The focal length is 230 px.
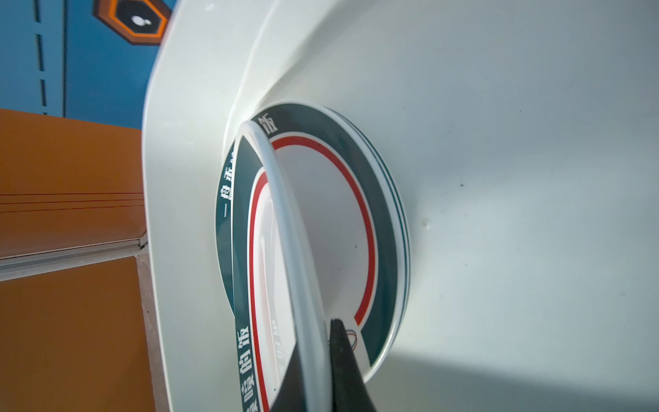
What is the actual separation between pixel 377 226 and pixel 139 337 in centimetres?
83.3

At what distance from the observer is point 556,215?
3.88 inches

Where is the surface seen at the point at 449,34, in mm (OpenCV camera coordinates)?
(67, -81, 121)

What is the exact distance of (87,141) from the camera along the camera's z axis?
254 mm

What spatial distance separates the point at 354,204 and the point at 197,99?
0.179 meters

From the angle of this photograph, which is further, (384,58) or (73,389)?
(73,389)

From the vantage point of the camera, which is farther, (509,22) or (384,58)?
(384,58)

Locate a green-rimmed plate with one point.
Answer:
(285, 214)

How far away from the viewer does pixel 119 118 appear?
0.774 ft

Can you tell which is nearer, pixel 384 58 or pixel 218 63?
pixel 384 58

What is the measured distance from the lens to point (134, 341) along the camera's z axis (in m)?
0.640

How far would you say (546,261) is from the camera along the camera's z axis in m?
0.101

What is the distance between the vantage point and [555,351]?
0.102 meters

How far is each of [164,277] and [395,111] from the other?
248 mm

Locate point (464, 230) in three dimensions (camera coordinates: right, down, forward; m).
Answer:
(0.076, 0.015, 0.122)

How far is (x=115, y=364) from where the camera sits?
1.990 feet

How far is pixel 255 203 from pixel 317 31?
12.7cm

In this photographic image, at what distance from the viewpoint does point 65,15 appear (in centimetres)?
14.4
